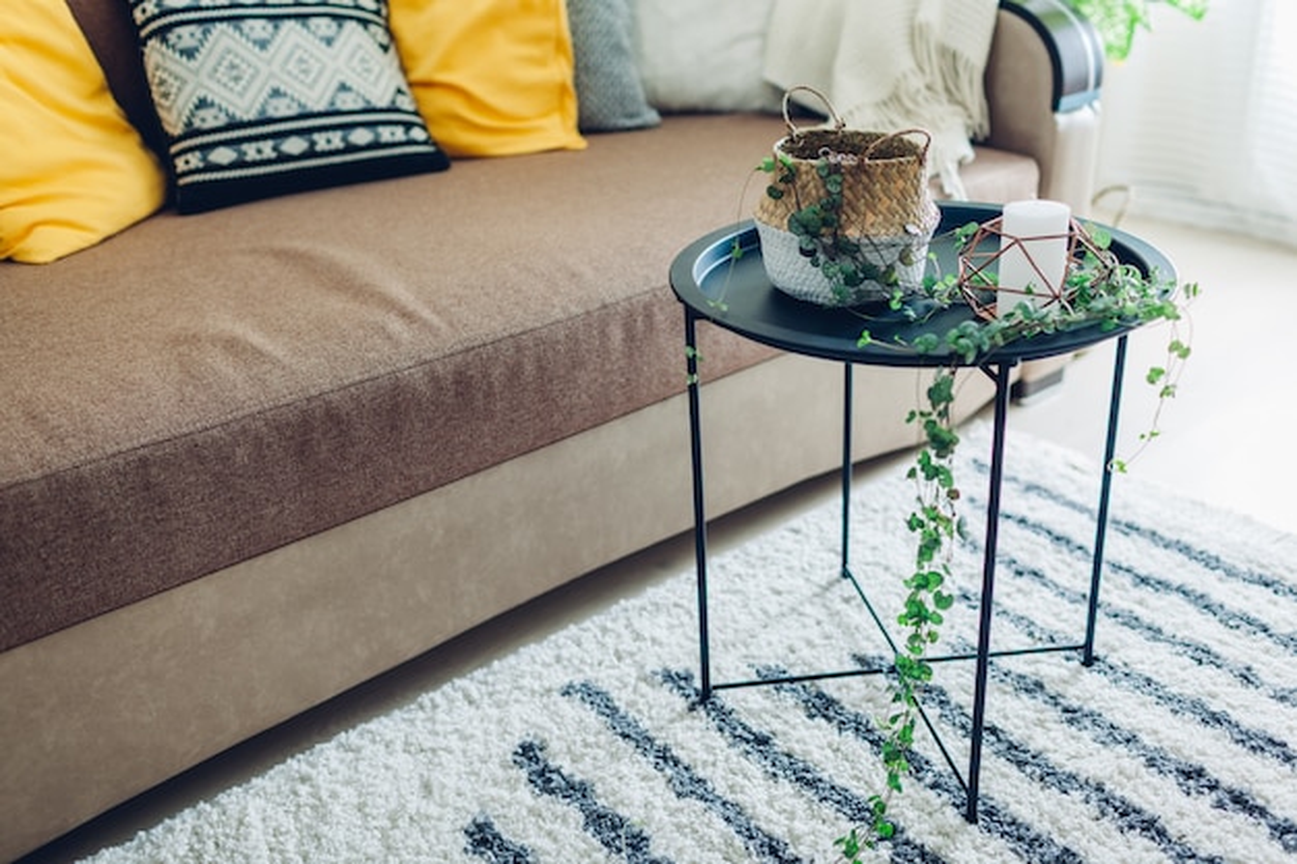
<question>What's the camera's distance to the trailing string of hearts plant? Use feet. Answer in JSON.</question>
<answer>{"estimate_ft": 5.5}</answer>
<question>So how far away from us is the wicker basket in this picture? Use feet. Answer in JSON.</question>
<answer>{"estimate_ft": 5.9}</answer>
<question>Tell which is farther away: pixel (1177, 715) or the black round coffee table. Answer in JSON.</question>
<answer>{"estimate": "pixel (1177, 715)"}</answer>
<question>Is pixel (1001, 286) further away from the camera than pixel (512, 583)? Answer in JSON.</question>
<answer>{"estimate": false}</answer>
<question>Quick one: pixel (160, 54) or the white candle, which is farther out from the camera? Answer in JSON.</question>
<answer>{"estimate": "pixel (160, 54)"}</answer>
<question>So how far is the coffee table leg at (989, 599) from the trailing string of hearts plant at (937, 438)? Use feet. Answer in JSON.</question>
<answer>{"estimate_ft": 0.6}</answer>
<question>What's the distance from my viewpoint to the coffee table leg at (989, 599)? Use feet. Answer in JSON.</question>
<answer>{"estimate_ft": 5.8}</answer>
